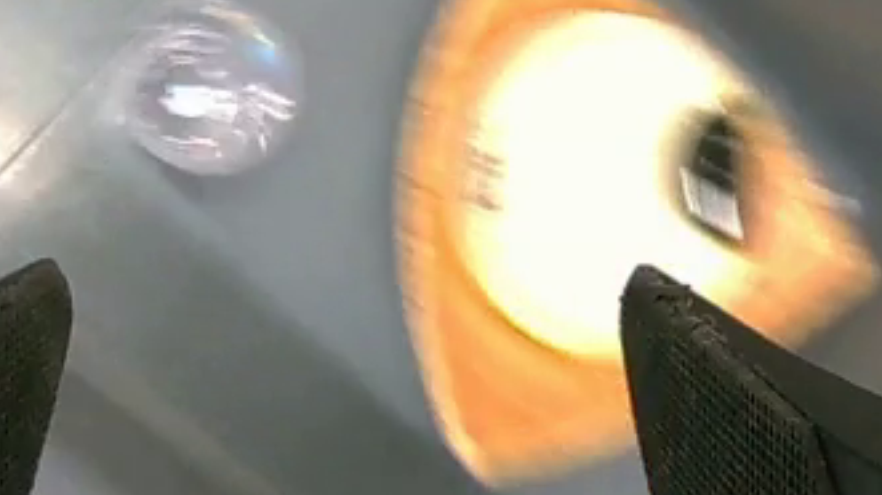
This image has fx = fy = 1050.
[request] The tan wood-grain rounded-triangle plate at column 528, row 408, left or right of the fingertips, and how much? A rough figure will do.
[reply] 0.07 m right
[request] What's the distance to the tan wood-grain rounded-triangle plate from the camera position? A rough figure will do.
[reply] 0.44 m
